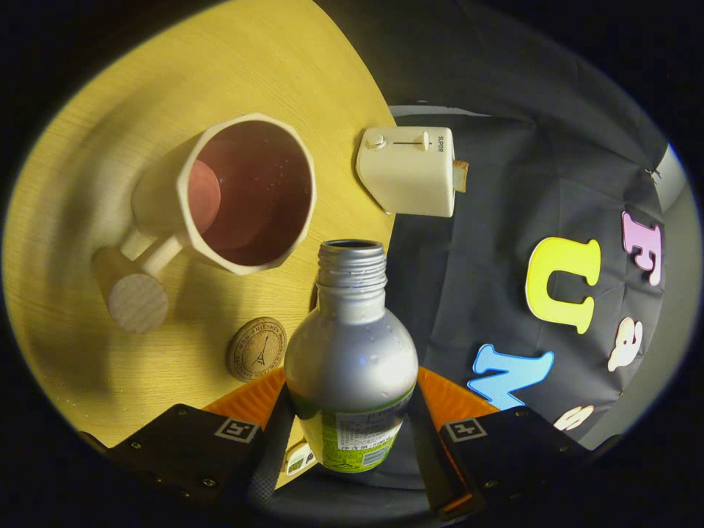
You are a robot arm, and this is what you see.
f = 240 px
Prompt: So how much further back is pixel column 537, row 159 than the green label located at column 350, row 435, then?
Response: ~49.9 centimetres

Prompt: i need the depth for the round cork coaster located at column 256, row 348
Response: ~24.4 centimetres

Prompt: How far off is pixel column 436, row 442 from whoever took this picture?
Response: ~6.2 centimetres

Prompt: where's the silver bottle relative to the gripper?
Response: It's between the two gripper fingers.

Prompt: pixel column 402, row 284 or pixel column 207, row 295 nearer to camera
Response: pixel column 207, row 295

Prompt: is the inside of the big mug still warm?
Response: Can't tell, a photo doesn't show temperature.

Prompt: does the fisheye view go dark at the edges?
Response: Yes, there's heavy black vignetting around the rounded image.

